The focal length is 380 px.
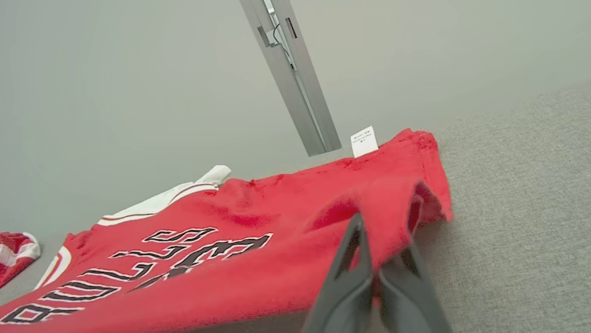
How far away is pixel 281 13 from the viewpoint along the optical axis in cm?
68.4

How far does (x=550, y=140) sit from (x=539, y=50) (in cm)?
42.9

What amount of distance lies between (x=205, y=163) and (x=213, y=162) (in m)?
0.02

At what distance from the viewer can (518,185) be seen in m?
0.26

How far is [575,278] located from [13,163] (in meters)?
1.09

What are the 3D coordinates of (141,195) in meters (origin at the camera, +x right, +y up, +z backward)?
(-0.343, -0.067, -0.923)

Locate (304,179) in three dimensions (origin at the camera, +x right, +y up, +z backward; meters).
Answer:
(0.010, -0.013, -0.374)

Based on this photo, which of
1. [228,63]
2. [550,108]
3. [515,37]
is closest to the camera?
[550,108]

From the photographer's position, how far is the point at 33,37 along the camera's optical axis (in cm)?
78.8

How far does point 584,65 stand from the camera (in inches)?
24.20

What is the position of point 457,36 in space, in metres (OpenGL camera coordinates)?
(0.286, 0.232, -0.641)

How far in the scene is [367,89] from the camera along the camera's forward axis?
71.6cm

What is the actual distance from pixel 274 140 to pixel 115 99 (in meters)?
0.32

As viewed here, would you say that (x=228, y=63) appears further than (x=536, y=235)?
Yes

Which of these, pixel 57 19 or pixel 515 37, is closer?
pixel 515 37

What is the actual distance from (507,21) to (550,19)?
0.07 meters

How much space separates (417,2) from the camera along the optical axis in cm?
63.1

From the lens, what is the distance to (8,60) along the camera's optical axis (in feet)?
2.69

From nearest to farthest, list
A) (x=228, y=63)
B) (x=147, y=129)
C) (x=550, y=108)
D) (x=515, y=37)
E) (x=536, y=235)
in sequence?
(x=536, y=235) → (x=550, y=108) → (x=515, y=37) → (x=228, y=63) → (x=147, y=129)

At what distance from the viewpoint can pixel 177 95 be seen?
793 millimetres

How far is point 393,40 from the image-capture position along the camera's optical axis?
66.7 cm

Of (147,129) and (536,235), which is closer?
(536,235)

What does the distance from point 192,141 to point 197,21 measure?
0.24 m
